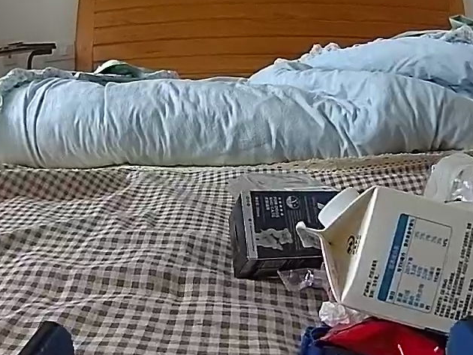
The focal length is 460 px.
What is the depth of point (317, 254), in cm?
38.1
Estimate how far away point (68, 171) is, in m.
0.673
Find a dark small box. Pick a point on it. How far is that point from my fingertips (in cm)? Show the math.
Where the fingertips would meet: pixel (257, 315), depth ≈ 13.1 cm
Dark small box: pixel (266, 245), depth ≈ 37.4 cm
Ahead = object depth − fingertip depth = 37.4 − 13.1 = 24.3 cm
Right of the fingertips ≈ 0.7 cm
Down from the fingertips ≈ 0.5 cm
Straight-line distance = √(ahead² + right² + down²) = √(24.3² + 0.7² + 0.5²) = 24.3 cm
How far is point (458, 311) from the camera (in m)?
0.228
